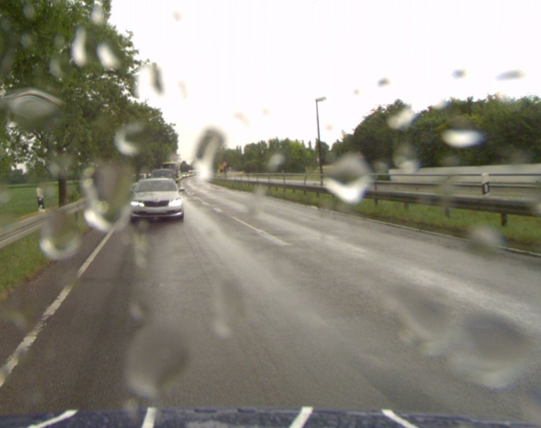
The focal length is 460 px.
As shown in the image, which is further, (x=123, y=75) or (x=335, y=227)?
(x=123, y=75)

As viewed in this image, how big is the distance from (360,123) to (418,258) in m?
45.5

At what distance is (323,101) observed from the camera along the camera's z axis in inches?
995

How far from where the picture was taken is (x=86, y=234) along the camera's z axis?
1172cm

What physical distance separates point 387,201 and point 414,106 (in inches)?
1538

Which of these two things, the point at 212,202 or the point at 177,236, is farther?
the point at 212,202

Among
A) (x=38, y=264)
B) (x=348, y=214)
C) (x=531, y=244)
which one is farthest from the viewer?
(x=348, y=214)

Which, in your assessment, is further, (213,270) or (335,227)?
(335,227)

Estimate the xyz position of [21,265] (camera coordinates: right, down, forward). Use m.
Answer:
(-4.25, 0.93, 7.15)

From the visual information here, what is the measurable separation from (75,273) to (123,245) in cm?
300

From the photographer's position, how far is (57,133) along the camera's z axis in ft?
69.0

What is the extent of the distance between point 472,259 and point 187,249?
6453 millimetres

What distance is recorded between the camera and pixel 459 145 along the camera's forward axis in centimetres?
3154

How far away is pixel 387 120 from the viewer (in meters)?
43.9

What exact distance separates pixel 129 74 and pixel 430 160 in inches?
811

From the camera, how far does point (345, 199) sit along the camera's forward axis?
21.8m

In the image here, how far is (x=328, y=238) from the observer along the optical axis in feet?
38.3

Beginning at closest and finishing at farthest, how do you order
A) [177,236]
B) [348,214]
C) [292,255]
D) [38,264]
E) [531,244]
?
[38,264], [292,255], [531,244], [177,236], [348,214]

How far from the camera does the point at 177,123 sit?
67412 mm

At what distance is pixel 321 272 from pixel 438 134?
2709cm

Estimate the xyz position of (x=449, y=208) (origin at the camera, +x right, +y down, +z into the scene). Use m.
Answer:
(4.17, -0.18, 13.03)

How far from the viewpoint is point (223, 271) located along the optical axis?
25.7 feet

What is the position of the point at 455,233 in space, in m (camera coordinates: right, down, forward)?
(4.00, 0.38, 12.15)
